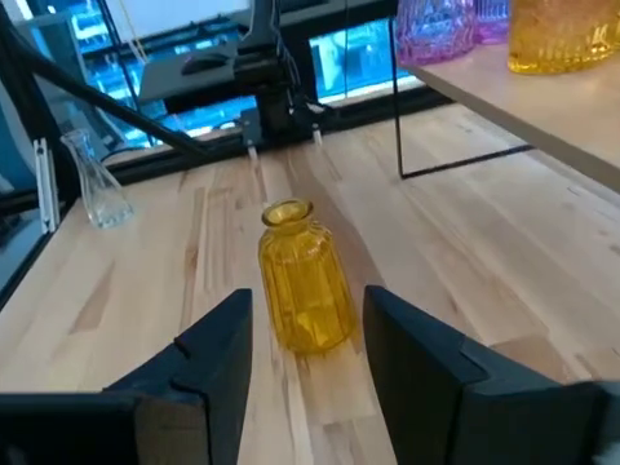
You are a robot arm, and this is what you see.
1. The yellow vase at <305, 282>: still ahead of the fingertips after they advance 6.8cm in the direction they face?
yes
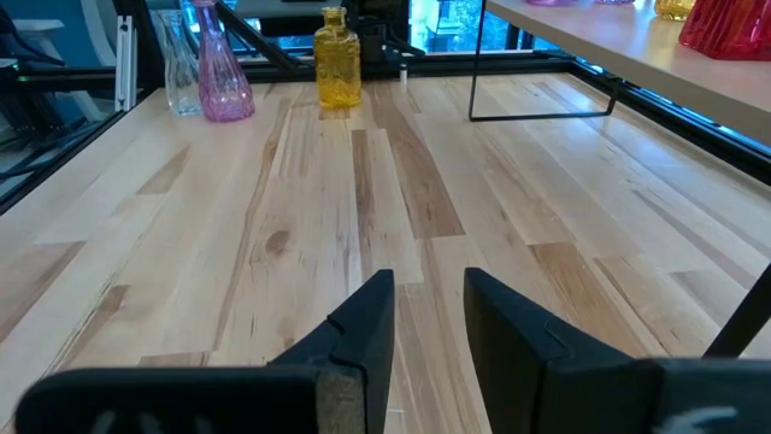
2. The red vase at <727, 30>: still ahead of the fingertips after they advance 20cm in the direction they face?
no
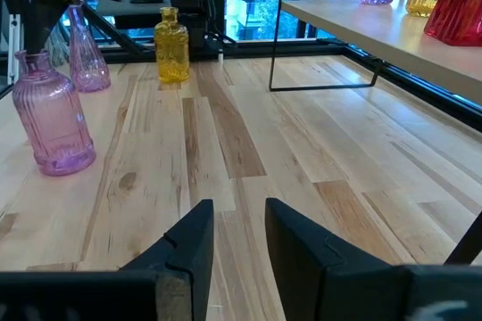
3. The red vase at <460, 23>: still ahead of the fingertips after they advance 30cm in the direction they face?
no
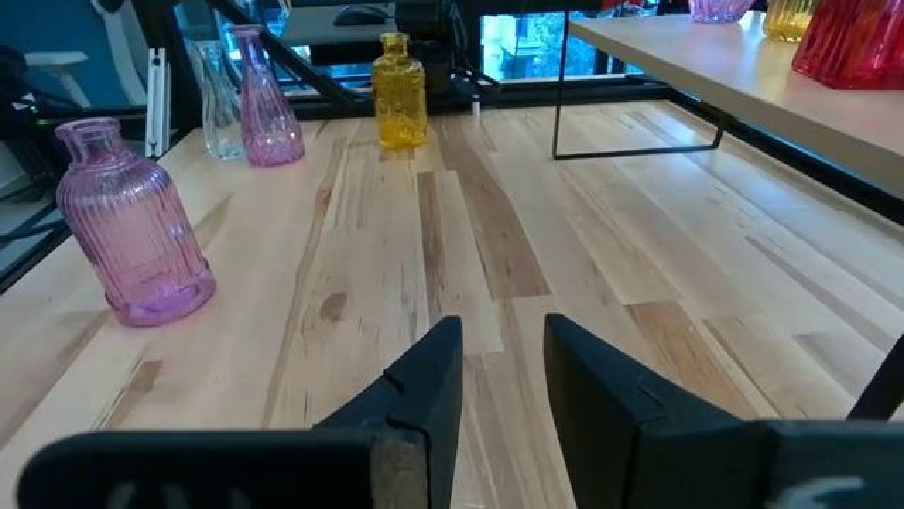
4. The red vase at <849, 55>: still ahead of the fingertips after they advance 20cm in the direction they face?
no
